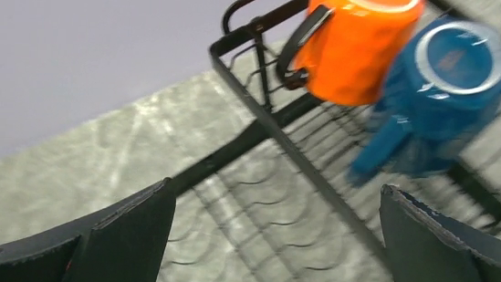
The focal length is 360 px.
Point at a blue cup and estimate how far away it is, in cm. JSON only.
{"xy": [447, 81], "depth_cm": 20.0}
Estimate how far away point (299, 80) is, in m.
0.284
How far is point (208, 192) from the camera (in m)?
0.486
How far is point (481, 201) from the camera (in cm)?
44.6
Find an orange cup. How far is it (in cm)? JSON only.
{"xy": [366, 6], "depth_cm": 24.2}
